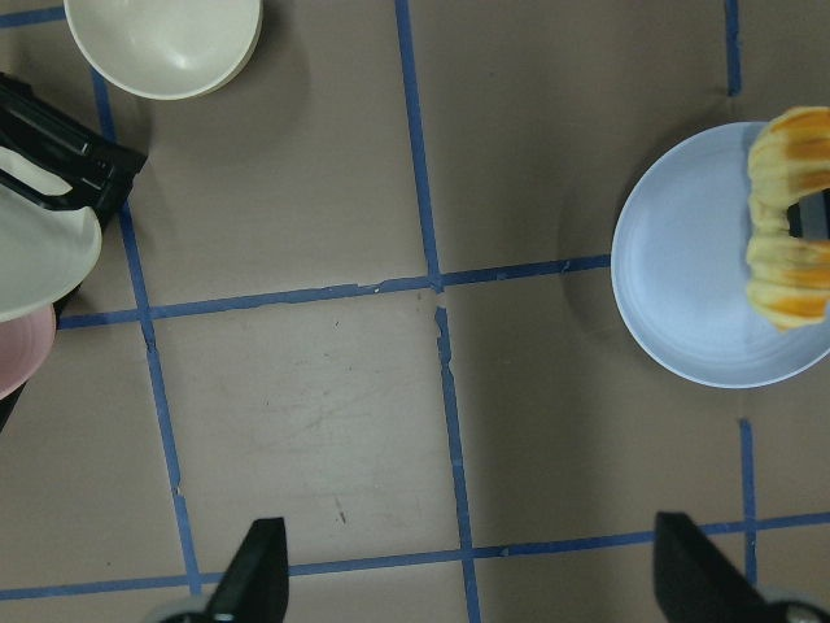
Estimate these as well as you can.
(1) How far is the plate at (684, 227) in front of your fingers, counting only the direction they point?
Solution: The plate at (684, 227): 12.7in.
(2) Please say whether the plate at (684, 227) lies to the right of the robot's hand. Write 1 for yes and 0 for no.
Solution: 1
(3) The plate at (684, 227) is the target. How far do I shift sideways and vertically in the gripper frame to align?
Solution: The gripper should go 7.6in right and 3.5in up.
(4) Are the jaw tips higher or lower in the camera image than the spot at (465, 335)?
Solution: In the camera image, the jaw tips appear lower than the spot at (465, 335).
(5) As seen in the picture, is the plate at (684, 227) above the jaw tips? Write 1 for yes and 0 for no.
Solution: 1.
